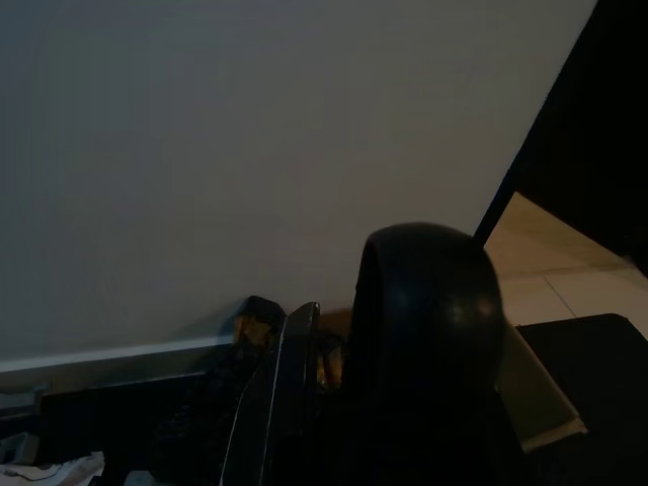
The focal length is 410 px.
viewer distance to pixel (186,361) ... 65cm.
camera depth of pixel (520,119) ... 49cm.
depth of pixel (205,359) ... 65cm.
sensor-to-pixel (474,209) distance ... 58cm.
